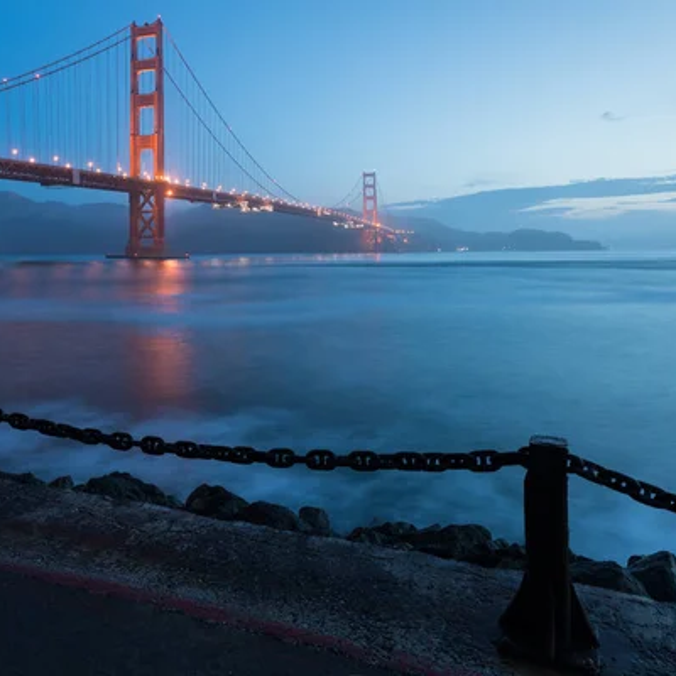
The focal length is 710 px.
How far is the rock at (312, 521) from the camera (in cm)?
435.7
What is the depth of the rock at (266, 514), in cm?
393.8
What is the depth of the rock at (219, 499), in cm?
425.4
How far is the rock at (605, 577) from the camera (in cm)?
297.7
